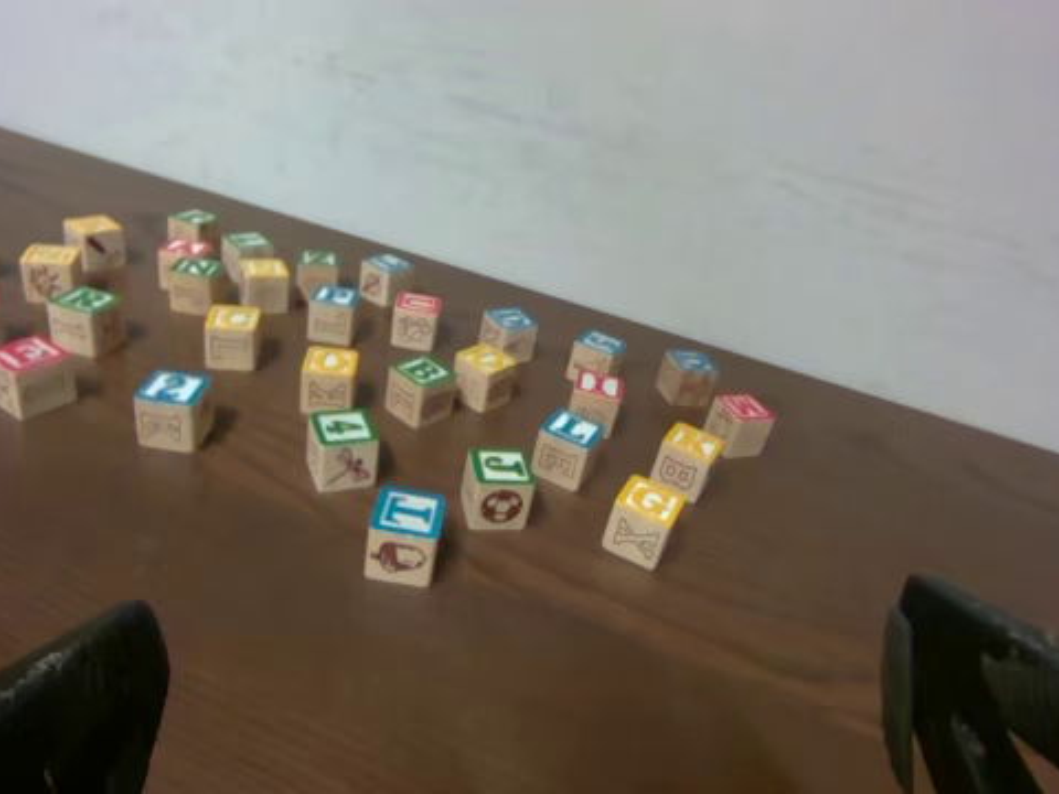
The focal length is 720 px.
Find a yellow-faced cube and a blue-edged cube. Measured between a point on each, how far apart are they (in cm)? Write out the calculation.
Yellow-faced cube: at (647, 523), depth ≈ 35.5 cm
Blue-edged cube: at (404, 537), depth ≈ 31.0 cm
Offset across the image ≈ 11.3 cm
Depth offset = 35.5 - 31.0 = 4.5 cm
Distance = √(offset across the image² + depth offset²) = √(11.3² + 4.5²) = 12.2 cm
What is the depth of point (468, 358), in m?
0.453
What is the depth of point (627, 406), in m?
0.506
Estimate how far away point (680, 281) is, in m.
0.608
